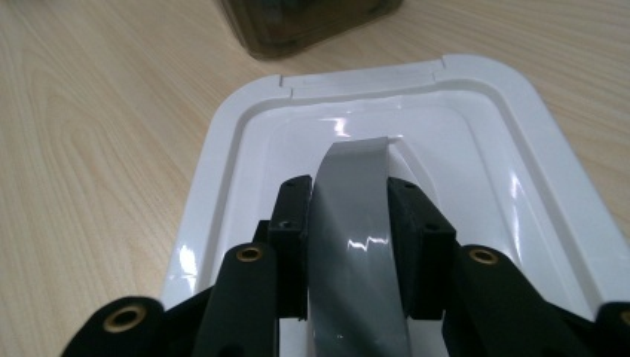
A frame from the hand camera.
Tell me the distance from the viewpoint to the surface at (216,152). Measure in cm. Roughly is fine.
17
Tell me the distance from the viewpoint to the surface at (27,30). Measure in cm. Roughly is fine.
29
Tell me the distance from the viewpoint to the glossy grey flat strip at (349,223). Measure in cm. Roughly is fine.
9
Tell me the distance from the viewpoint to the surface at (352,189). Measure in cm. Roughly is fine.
9
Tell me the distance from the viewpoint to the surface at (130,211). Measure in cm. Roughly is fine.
16
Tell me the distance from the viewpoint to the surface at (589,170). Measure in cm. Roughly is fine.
14
